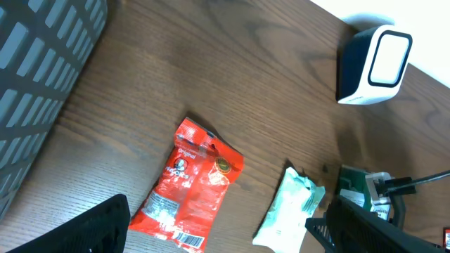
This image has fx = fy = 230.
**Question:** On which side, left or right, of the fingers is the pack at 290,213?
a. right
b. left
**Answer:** a

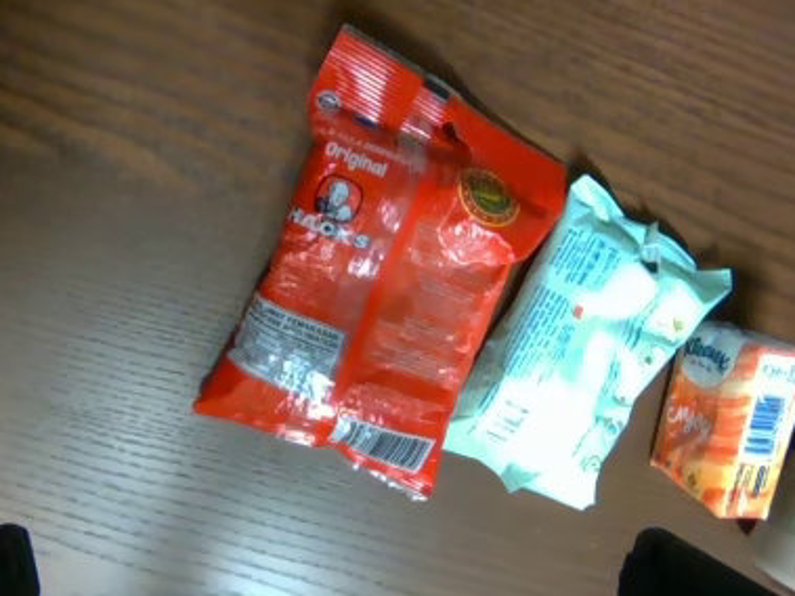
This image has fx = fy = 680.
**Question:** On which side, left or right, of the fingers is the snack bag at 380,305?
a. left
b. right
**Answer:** b

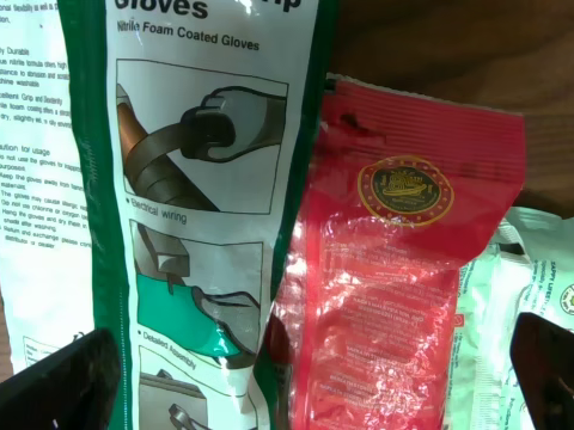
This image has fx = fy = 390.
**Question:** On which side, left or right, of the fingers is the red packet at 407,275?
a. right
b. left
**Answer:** a

